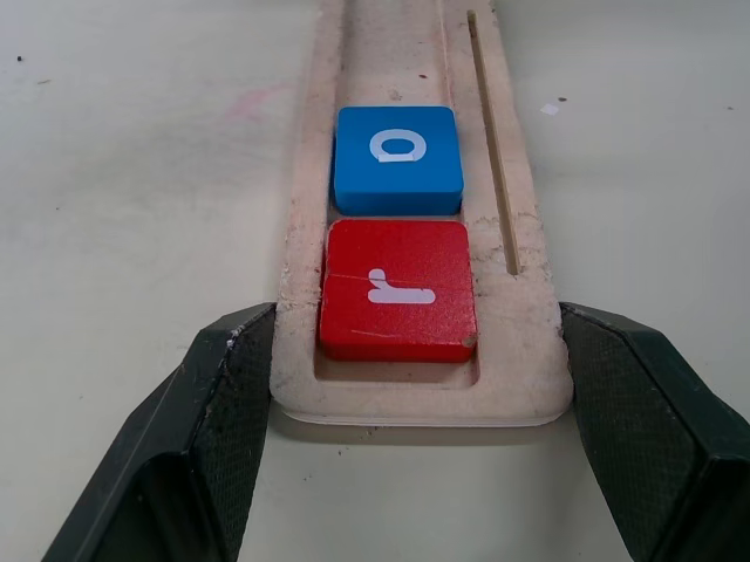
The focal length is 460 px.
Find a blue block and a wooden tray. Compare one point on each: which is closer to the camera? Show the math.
Blue block: at (396, 164), depth ≈ 10.4 cm
Wooden tray: at (407, 52), depth ≈ 13.4 cm
Comparison: 10.4 < 13.4
Answer: blue block
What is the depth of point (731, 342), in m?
0.090
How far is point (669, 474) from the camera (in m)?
0.063
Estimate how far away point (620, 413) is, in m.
0.074
